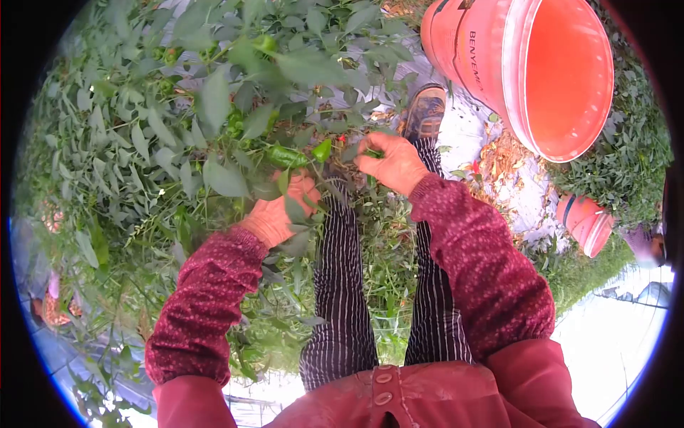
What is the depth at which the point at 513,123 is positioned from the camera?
209 mm

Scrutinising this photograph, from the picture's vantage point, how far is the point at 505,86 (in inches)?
6.87

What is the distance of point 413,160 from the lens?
0.28 meters

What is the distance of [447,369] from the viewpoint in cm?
15.9

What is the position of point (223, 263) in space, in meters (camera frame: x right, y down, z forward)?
(-0.140, 0.055, 0.223)

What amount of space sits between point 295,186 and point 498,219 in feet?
0.90

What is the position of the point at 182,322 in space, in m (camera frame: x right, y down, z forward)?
(-0.184, 0.121, 0.176)

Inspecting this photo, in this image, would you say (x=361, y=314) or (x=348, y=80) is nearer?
(x=348, y=80)

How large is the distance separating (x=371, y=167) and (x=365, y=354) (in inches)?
14.05

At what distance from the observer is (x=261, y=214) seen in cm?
29.2

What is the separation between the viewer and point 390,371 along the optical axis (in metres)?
0.18

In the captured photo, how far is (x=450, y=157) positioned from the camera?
1.941 feet

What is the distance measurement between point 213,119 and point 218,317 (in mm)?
222

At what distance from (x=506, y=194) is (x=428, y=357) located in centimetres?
71.3

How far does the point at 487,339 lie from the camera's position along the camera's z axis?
0.557ft

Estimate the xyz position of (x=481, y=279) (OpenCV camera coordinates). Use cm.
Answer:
(15.5, 7.2, 20.7)

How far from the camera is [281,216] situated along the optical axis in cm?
29.2

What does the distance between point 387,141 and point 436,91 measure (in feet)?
0.78

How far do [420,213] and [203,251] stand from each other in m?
0.27
